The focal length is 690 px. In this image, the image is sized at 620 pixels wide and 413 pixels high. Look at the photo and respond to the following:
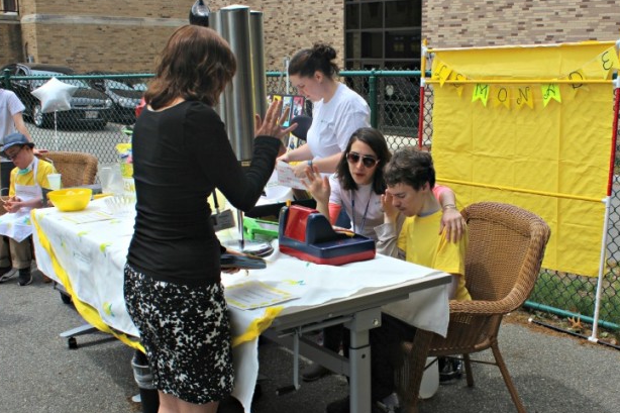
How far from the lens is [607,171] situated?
4.08 meters

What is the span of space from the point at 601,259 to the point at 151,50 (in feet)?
86.6

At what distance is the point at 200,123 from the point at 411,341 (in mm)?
1552

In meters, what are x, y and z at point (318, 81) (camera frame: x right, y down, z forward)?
(0.05, -0.75, 4.13)

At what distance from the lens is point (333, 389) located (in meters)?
3.83

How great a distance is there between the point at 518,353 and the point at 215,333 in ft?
8.13

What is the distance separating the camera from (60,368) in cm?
420

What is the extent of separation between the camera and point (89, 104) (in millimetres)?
15451

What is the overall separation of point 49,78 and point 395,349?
7.43 meters

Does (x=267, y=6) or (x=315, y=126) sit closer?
(x=315, y=126)

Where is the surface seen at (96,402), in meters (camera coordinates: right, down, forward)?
(-1.16, 1.06, 3.76)

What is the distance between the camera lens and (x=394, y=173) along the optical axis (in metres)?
3.14

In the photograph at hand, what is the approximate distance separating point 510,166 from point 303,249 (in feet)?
6.85

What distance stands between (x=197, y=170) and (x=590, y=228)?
9.43 ft

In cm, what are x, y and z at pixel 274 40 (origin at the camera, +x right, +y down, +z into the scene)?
(-108, -498, 2073)

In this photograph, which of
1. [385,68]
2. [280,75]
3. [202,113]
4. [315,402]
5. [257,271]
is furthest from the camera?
[385,68]

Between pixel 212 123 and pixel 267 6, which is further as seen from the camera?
pixel 267 6

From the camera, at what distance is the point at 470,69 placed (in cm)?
469

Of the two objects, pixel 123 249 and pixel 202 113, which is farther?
pixel 123 249

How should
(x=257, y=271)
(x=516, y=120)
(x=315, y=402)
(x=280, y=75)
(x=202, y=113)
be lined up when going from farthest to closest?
1. (x=280, y=75)
2. (x=516, y=120)
3. (x=315, y=402)
4. (x=257, y=271)
5. (x=202, y=113)

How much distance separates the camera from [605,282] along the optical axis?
224 inches

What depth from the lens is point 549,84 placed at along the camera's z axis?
167 inches

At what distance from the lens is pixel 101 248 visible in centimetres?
332
